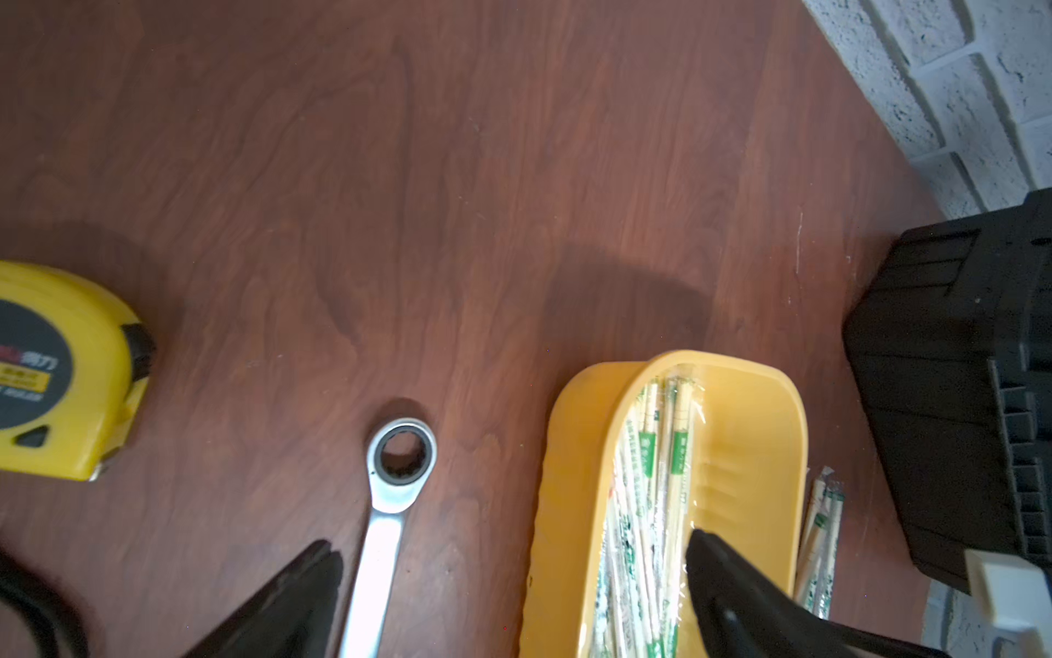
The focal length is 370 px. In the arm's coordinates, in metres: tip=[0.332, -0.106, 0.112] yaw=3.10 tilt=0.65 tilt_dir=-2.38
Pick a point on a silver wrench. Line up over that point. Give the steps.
Silver wrench: at (396, 487)
Spot straight below the gripper: (431, 445)
Gap right in the picture ≈ -0.016 m
Gap up in the picture ≈ -0.015 m
Picture right, in the arm's axes = (cos(yaw), sin(yaw)) = (cos(3.10), sin(3.10)) = (-0.999, 0.042)
Picture up, in the arm's axes = (-sin(yaw), cos(yaw)) = (-0.042, -0.999)
Move = gap right × picture right + gap up × picture up = -0.016 × (-0.999, 0.042) + (-0.015) × (-0.042, -0.999) = (0.017, 0.014) m
Target = tip + move = (0.332, -0.106) + (0.017, 0.014) = (0.349, -0.092) m
Length of the move = √(0.017² + 0.014²) = 0.022 m
Lined up before the move (within 0.02 m)? 0.022 ≥ 0.02, so no
